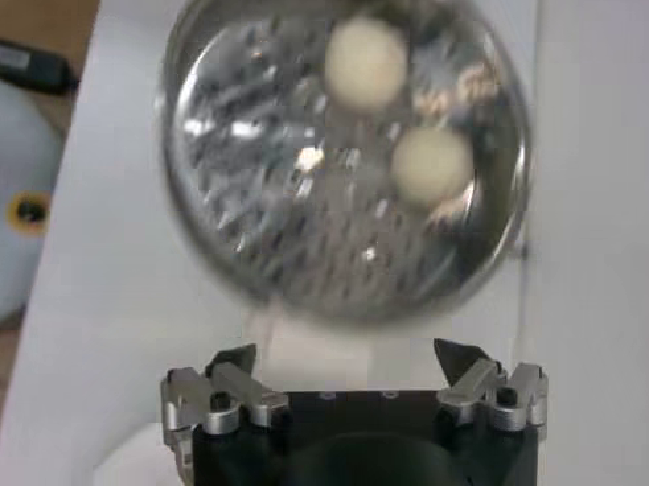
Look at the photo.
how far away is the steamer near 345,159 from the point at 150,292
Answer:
In the real scene, the point at 150,292 and the steamer near 345,159 are separated by 25.3 centimetres, point to point.
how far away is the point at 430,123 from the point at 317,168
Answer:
In the real scene, the point at 317,168 and the point at 430,123 are separated by 11.9 centimetres, point to point.
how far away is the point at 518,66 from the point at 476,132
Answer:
In the real scene, the point at 476,132 and the point at 518,66 are separated by 33.4 centimetres, point to point.
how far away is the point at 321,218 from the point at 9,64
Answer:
In the real scene, the point at 9,64 and the point at 321,218 are separated by 111.7 centimetres, point to point.
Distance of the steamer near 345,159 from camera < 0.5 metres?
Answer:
Yes
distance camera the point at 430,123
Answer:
The distance from the camera to the point at 430,123 is 41.1 centimetres.
